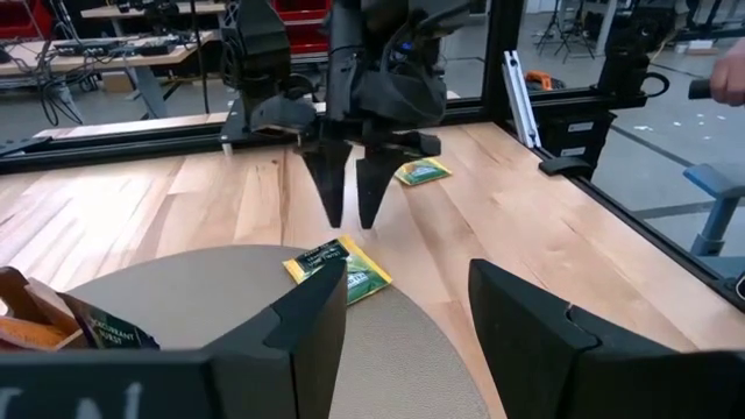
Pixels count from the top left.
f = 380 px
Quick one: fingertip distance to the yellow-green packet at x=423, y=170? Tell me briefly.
14.5 in in a straight line.
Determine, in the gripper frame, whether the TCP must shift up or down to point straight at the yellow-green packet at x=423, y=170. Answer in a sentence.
Go down.
